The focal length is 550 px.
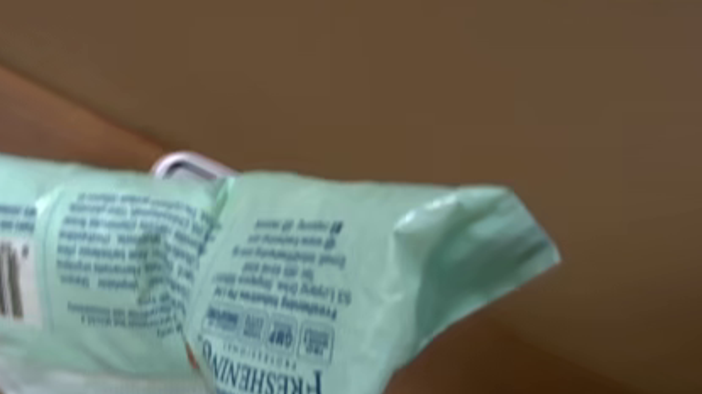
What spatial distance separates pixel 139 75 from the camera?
49.3 centimetres

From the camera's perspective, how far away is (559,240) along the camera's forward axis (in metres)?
0.537

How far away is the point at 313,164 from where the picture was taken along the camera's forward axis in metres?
0.532

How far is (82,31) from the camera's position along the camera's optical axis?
1.536 ft

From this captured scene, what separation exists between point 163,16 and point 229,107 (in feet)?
0.321

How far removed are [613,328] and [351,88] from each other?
403 mm

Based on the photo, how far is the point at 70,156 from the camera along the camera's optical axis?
1.659 ft

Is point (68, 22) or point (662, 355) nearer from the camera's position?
point (68, 22)

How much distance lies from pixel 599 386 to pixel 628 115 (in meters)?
0.430

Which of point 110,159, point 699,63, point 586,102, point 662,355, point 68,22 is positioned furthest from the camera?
point 662,355

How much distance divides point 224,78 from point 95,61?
0.423 feet

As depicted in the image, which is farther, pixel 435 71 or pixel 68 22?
pixel 68 22

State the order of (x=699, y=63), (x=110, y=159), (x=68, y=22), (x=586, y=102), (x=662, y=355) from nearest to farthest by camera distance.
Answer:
(x=699, y=63)
(x=586, y=102)
(x=68, y=22)
(x=110, y=159)
(x=662, y=355)

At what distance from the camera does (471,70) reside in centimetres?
42.4

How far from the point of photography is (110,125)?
54.7cm

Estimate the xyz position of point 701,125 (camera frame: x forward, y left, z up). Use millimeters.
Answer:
(423, -250, 51)

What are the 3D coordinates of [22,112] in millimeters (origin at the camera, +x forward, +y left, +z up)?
(503, 319, 83)

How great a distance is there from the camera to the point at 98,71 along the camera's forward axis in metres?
0.499

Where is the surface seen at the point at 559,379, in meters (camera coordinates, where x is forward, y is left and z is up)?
(0.700, -0.254, -0.226)

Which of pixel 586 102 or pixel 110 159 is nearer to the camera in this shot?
pixel 586 102

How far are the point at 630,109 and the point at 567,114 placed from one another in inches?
1.63

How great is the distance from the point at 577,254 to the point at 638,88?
18.9 centimetres

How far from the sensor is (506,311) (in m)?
0.644
